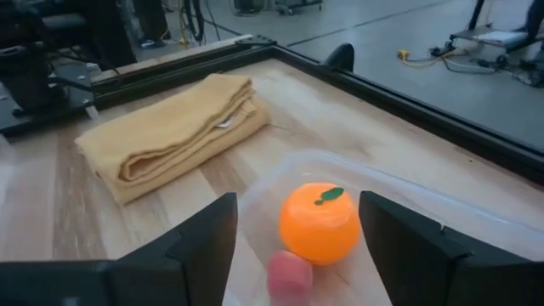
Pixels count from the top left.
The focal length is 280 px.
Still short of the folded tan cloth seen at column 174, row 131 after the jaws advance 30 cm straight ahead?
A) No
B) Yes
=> A) No
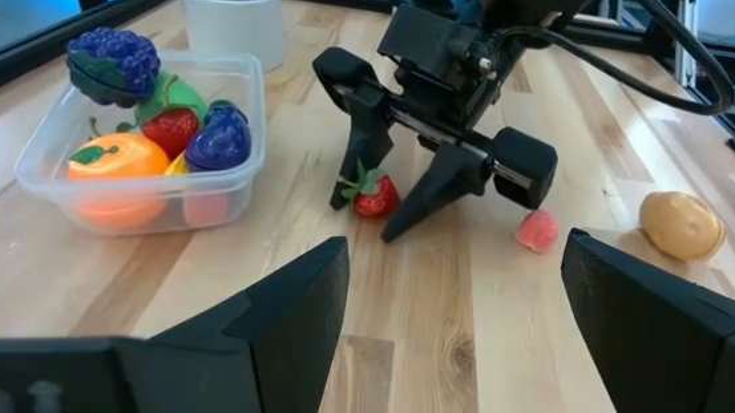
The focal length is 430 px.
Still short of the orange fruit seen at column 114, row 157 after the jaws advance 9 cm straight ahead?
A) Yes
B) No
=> A) Yes
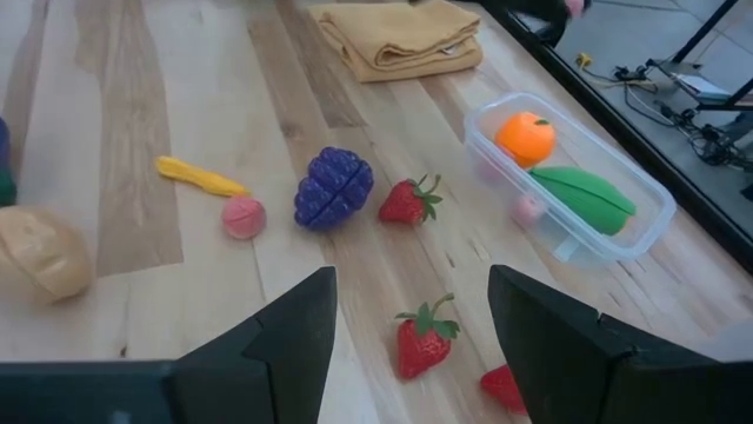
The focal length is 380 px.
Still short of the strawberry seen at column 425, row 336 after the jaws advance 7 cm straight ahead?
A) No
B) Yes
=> B) Yes
